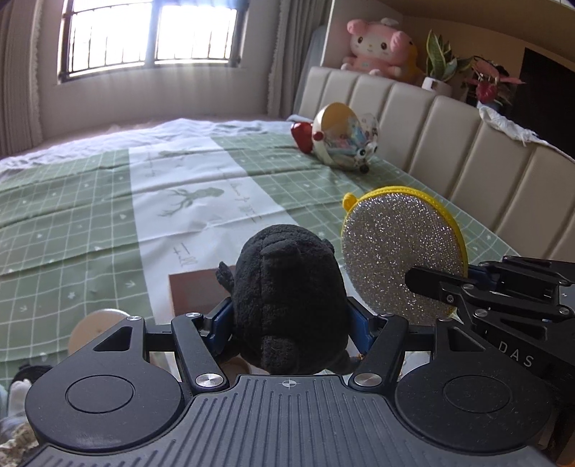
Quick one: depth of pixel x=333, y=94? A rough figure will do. 111 cm
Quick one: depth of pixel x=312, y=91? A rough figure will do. 123 cm
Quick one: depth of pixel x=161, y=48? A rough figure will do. 144 cm
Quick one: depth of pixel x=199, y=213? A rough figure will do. 51 cm
